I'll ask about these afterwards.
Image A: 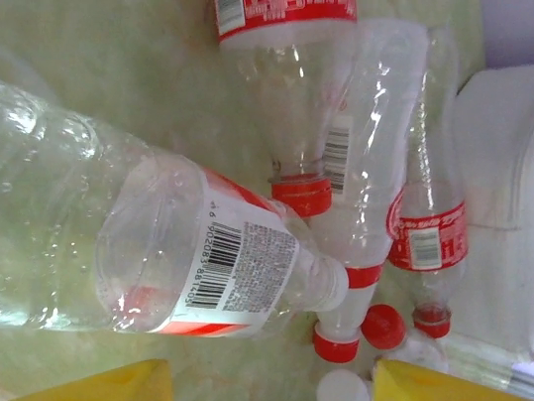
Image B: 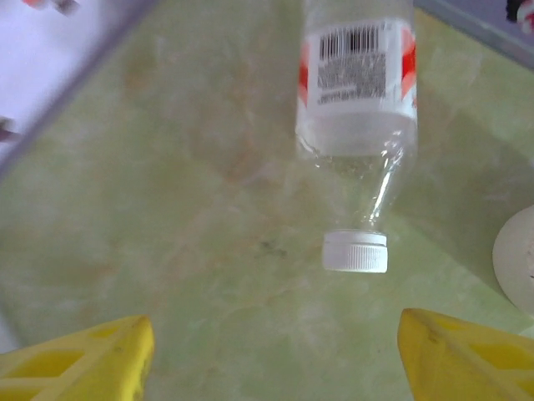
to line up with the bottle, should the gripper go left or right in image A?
Left.
